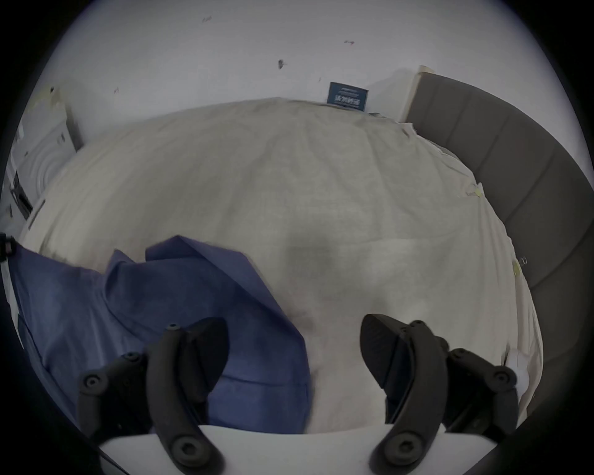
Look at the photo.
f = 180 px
Q1. Estimate how far from the lens pixel [389, 205] is. In centimetres, please. Tell me briefly.
A1. Measured from the camera, pixel [389, 205] is 21.0 cm away.

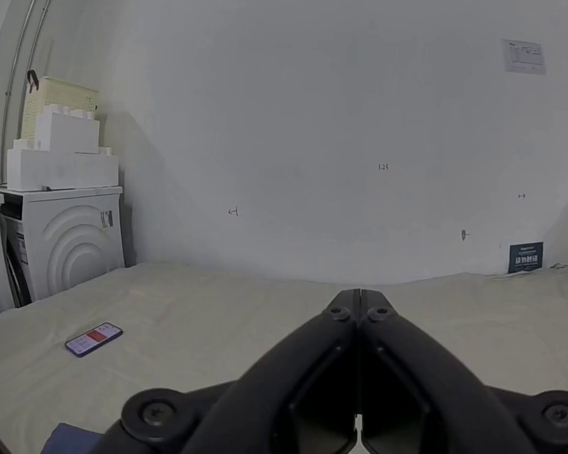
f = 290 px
Q2. Estimate how far from the lens pixel [322, 12] is. In centimetres, please. Tell me briefly.
A2. Measured from the camera, pixel [322, 12] is 104.2 cm away.

